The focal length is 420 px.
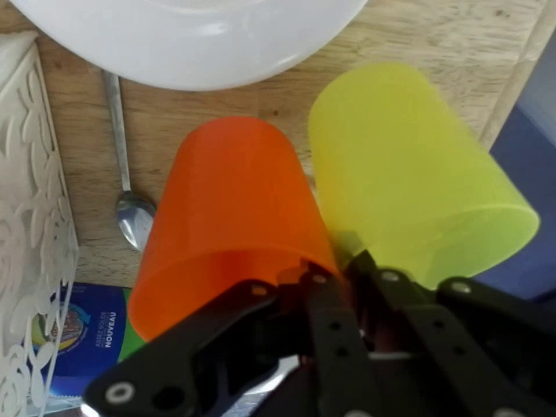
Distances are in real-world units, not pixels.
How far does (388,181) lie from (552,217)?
6.643ft

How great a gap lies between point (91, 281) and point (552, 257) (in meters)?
2.282

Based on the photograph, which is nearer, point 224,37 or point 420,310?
point 420,310

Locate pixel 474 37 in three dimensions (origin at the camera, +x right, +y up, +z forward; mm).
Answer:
(99, 86, 221)

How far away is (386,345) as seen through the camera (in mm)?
117

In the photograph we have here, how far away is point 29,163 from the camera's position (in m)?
0.195

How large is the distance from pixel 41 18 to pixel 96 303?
21.6 centimetres

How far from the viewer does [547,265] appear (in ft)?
7.018

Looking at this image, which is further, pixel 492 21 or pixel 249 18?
pixel 492 21

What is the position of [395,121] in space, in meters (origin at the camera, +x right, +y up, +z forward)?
(0.044, 0.033, 0.163)

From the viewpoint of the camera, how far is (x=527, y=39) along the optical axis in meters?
0.226

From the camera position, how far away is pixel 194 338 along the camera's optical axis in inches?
3.89

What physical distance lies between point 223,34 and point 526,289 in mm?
2525

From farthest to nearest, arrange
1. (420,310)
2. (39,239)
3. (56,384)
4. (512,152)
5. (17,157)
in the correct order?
1. (512,152)
2. (56,384)
3. (39,239)
4. (17,157)
5. (420,310)

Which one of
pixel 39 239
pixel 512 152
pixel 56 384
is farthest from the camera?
pixel 512 152

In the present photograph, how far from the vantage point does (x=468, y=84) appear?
0.794ft

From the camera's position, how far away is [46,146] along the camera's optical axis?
0.215m

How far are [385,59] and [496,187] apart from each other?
0.109 meters

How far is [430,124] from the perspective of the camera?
161 mm

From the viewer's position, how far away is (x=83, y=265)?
12.46 inches

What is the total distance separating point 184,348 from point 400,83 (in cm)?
13.9

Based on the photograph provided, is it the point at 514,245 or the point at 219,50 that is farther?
the point at 219,50

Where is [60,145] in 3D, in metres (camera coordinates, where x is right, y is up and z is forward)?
(-0.124, 0.036, 0.237)
